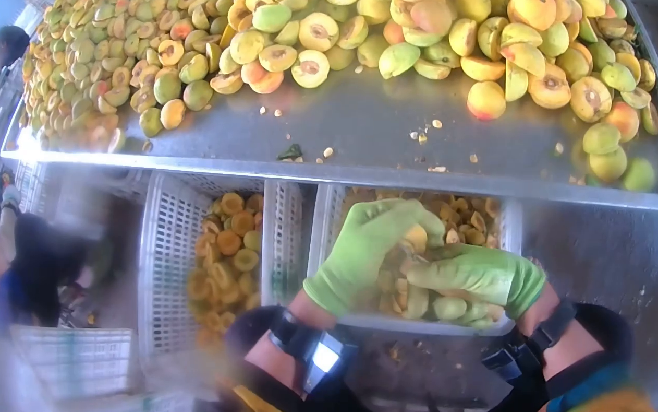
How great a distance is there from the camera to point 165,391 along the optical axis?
59.2cm

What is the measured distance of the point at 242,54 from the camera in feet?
1.480

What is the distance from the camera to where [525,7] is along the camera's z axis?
320mm

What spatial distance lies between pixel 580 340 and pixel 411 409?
0.546 m

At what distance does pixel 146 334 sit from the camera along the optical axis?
23.99 inches

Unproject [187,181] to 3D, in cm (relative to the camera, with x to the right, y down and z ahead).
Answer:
(-37.4, -6.0, 78.1)

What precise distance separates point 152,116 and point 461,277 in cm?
59.7

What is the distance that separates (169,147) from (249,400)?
0.461 metres

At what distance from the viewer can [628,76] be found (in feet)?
0.982

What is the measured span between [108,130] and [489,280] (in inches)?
29.69

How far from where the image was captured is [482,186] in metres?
0.333

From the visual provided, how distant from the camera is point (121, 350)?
0.836m

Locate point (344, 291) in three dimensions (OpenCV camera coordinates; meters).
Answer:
(0.013, 0.080, 0.292)

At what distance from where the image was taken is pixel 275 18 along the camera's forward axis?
0.428 meters

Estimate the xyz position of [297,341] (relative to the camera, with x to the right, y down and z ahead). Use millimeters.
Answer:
(-33, 128, 284)

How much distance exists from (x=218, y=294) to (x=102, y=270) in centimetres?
60.3

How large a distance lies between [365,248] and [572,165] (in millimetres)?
331

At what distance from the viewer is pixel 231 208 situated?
2.775 feet
